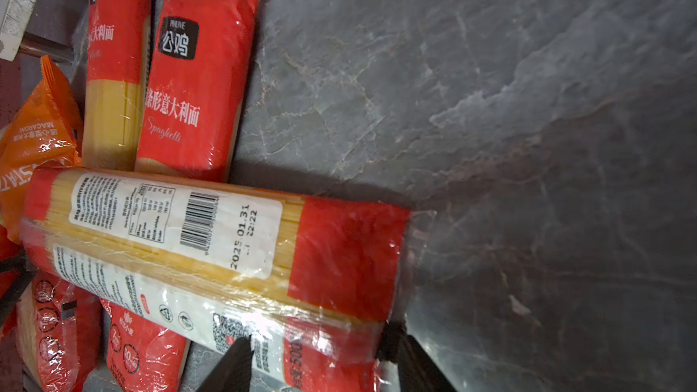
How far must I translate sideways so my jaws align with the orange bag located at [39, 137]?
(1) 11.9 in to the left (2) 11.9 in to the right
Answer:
1
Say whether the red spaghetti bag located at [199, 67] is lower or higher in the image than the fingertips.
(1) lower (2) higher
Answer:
2
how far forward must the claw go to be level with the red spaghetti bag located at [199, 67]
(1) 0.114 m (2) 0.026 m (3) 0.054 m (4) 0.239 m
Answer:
1
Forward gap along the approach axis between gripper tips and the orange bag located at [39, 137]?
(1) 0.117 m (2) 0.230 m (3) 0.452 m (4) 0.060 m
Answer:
2
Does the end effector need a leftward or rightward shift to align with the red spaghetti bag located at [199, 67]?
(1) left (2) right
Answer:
1
